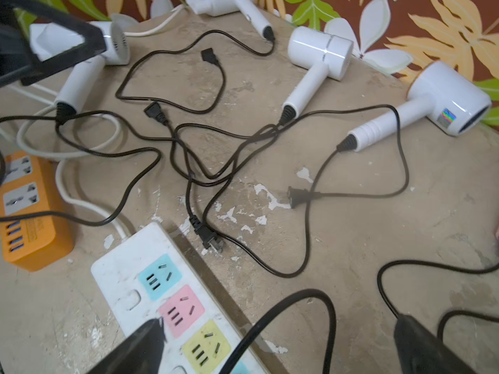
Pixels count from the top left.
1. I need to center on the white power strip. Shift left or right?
left
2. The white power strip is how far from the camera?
9.7 in
